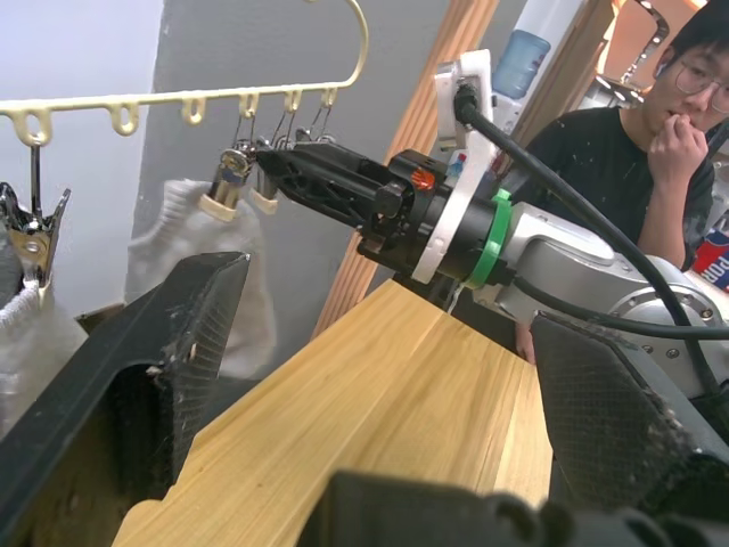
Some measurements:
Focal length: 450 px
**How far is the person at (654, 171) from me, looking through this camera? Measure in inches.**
About 33 in from the camera.

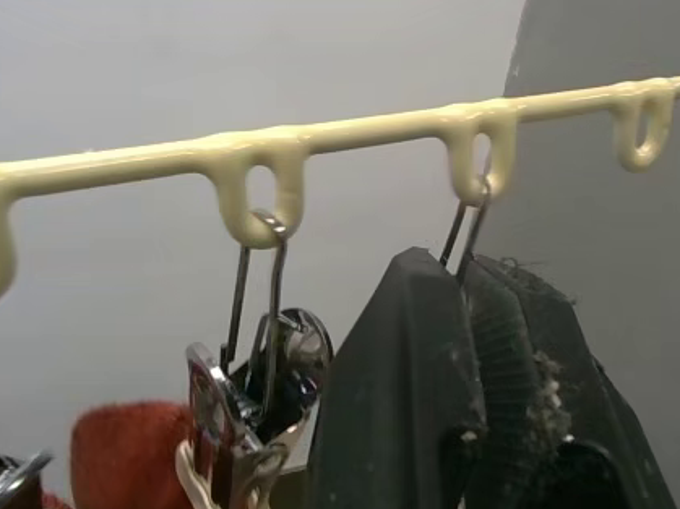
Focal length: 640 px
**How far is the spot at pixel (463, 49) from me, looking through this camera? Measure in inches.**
About 31 in from the camera.

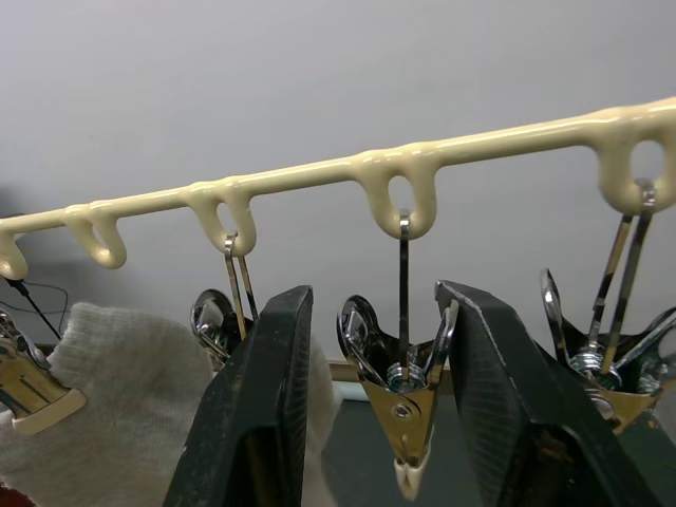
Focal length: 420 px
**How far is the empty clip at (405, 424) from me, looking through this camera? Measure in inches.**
About 4 in from the camera.

